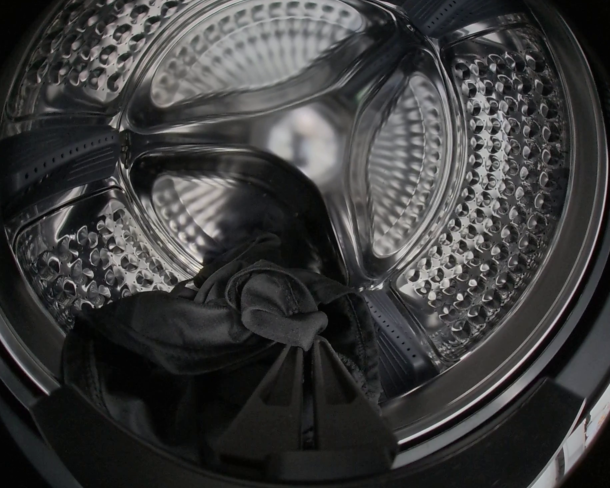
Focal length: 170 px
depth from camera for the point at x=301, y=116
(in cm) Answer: About 15.0 centimetres from the camera.
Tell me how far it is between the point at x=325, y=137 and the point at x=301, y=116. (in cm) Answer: They're about 3.3 centimetres apart.
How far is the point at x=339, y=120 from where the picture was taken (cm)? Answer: Maybe 15.3 centimetres.
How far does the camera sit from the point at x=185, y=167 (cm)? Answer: Approximately 17.0 centimetres.
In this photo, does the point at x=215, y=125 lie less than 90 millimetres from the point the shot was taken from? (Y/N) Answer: N
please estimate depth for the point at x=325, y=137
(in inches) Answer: That's 6.4 inches.
